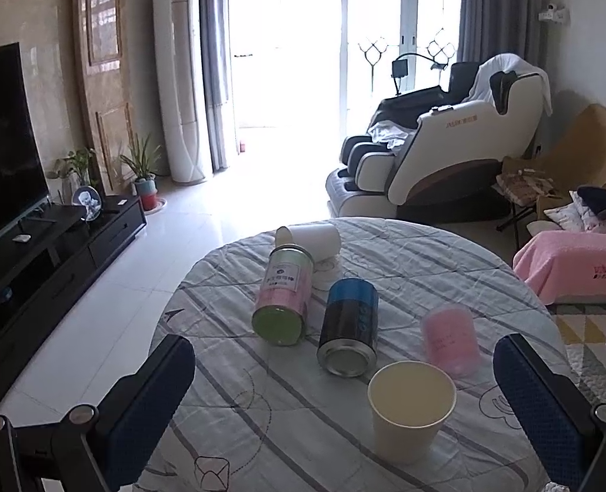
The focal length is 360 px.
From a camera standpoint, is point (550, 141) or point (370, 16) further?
point (370, 16)

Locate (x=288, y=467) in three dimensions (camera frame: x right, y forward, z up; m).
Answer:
(-0.019, 0.299, -0.210)

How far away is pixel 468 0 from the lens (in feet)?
6.59

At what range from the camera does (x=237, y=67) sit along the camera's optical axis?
3185 mm

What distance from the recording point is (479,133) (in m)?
1.75

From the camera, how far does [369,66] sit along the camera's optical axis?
8.839ft

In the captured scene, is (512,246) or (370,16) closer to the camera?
(512,246)

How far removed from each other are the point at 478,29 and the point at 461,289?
2.52 metres

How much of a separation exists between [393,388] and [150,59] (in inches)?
118.16

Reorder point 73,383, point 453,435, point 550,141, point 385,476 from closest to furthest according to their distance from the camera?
point 385,476 < point 453,435 < point 73,383 < point 550,141

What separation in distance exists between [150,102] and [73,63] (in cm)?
90.6

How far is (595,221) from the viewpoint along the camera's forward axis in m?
1.07

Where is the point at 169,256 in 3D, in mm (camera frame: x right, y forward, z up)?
(-742, 1921, -62)

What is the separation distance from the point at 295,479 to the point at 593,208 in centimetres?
146.0

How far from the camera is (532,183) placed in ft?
5.42

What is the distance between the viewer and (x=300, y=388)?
381 mm

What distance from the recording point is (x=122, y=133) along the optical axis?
2.23 m

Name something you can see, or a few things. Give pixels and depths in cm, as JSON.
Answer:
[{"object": "white cup", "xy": [309, 243], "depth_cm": 54.5}, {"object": "blue-and-black can", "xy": [350, 328], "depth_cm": 37.9}, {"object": "cream paper cup", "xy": [412, 411], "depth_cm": 25.3}, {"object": "pink-and-green can", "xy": [282, 295], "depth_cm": 42.4}, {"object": "pink translucent cup", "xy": [450, 341], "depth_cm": 35.8}, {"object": "round cloth-covered table", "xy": [291, 481], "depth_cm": 28.5}]
